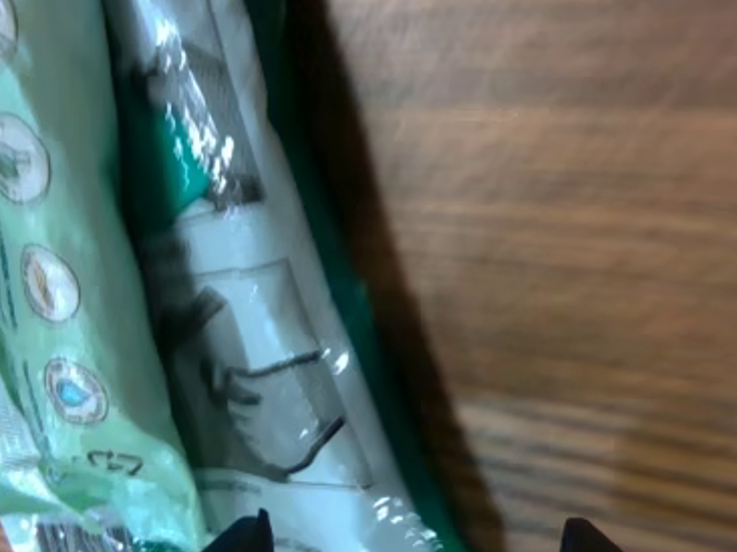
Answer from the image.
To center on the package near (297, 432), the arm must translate left.
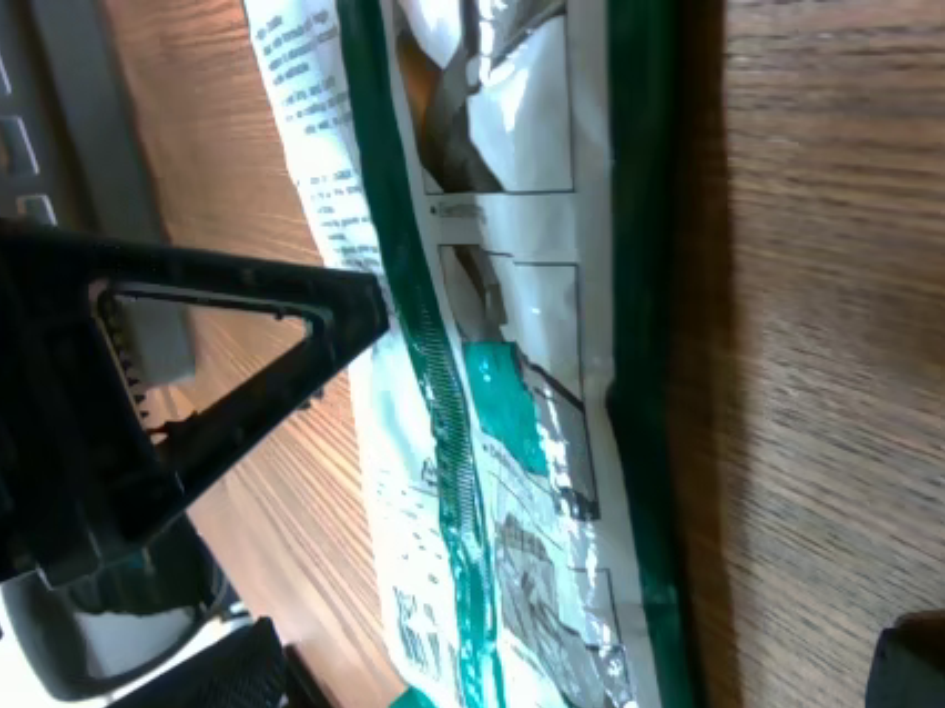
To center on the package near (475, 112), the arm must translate left.
